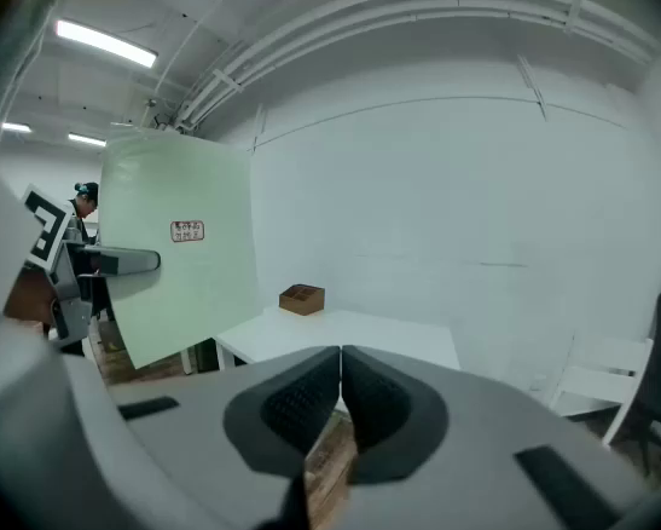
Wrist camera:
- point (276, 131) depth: 59.0in
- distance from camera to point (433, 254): 36.8in
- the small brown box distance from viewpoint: 37.6in
